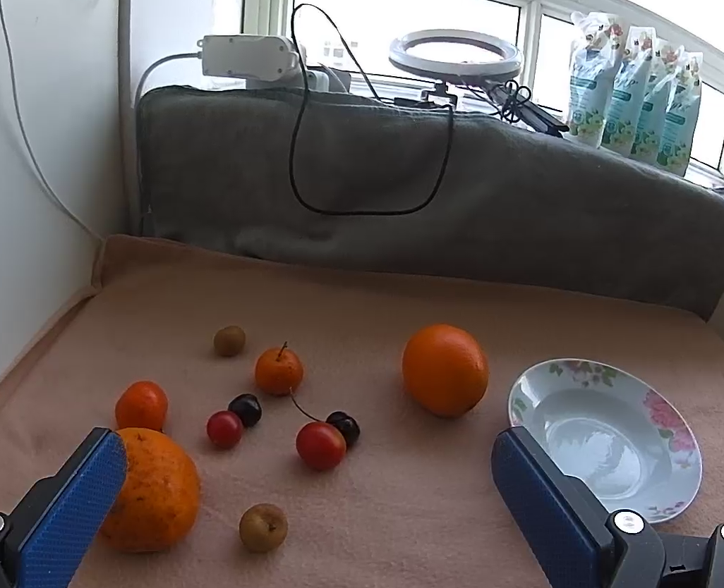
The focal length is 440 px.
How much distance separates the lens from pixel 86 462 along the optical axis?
0.081 metres

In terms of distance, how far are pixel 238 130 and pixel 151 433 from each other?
1.066ft

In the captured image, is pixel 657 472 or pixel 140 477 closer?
pixel 140 477

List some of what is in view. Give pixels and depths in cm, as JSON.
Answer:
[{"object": "pink blanket", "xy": [389, 577], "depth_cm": 20.5}, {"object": "grey blanket-covered backrest", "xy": [459, 203], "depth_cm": 43.9}, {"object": "big orange", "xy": [445, 370], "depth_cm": 30.8}, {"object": "flowered white plate", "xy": [664, 436], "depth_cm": 29.1}, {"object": "speckled orange", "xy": [156, 488], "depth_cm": 18.7}]

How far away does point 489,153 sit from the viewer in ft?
1.389

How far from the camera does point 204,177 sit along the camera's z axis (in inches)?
17.56

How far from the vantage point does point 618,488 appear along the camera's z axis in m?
0.265

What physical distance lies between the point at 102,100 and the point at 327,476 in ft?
1.399

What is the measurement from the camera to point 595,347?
0.433m

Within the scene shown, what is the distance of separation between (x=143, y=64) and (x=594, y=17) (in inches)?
26.14

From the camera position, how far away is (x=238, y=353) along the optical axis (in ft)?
1.188

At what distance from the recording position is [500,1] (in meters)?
0.971

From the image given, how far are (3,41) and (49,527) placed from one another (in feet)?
1.140

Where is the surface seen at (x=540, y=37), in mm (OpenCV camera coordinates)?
(530, -725, 1007)

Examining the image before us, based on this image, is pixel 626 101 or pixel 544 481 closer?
pixel 544 481

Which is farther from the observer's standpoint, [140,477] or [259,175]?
[259,175]

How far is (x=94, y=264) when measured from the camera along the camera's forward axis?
0.407 meters

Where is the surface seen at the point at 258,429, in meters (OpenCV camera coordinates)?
(-0.073, 0.097, 0.293)
